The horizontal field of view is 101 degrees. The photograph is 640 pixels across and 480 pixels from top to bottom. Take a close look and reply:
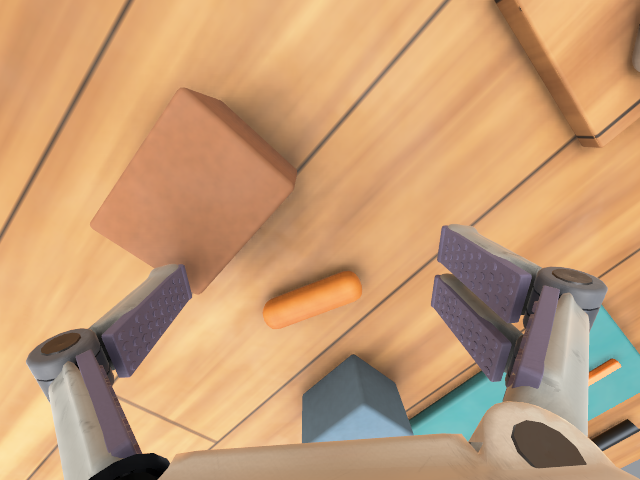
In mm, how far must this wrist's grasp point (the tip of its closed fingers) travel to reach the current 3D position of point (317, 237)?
65

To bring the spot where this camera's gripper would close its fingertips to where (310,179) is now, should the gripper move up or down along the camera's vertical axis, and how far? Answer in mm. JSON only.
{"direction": "up", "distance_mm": 57}

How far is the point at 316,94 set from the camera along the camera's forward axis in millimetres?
156

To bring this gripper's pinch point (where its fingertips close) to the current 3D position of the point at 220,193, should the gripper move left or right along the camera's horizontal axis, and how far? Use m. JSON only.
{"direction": "left", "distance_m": 0.043}

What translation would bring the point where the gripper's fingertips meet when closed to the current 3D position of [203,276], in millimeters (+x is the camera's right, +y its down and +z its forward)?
(-58, 3, 9)

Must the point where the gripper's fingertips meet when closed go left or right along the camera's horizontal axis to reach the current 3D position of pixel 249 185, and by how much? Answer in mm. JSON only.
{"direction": "left", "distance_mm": 29}

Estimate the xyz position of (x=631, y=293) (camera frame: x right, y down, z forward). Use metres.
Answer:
(0.268, 0.046, 0.227)

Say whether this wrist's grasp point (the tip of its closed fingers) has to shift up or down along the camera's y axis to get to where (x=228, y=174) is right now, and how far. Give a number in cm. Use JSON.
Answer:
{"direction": "up", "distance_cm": 4.6}

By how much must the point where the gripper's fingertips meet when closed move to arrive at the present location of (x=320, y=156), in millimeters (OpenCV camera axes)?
(3, -70, 41)

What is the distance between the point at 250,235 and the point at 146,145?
5.8 centimetres

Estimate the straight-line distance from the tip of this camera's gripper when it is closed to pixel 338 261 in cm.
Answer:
7.3

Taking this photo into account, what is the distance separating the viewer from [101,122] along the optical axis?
15.6cm

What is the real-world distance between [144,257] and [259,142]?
0.273 ft

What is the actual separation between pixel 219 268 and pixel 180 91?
8.1 centimetres

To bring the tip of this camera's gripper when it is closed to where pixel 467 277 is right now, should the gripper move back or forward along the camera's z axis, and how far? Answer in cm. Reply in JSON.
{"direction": "back", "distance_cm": 2.5}

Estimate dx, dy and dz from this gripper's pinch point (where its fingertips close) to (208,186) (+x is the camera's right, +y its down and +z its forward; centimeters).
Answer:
(-4.8, -4.1, -0.9)

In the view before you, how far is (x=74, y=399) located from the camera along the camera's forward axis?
2.38 inches

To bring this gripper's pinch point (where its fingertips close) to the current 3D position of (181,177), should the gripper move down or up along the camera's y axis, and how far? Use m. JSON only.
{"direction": "up", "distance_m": 0.045}

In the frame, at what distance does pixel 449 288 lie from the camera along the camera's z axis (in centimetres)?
12.0

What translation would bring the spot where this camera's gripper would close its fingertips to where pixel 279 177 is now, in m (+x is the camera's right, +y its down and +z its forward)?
(-0.016, -0.045, -0.008)
